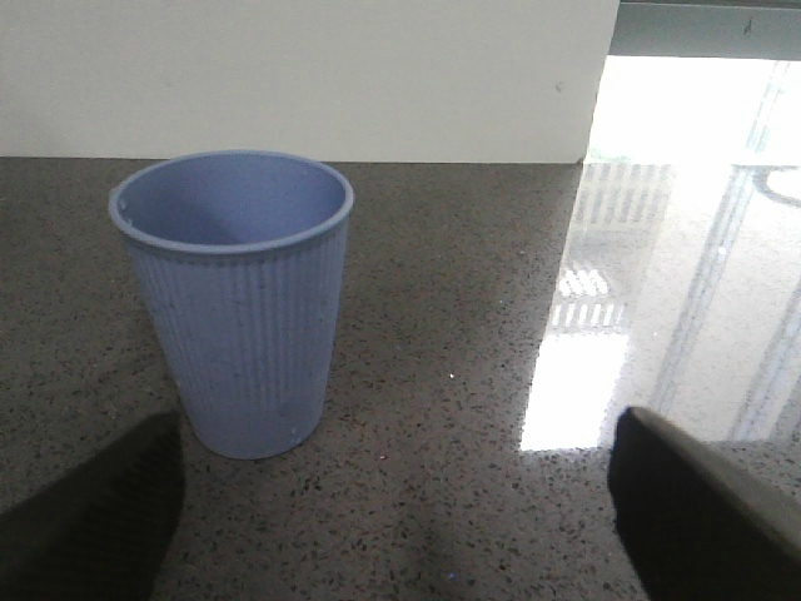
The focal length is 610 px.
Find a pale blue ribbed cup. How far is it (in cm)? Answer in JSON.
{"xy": [239, 302], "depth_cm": 20.0}
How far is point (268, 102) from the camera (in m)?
0.498
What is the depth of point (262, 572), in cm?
21.4
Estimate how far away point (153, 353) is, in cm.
30.9
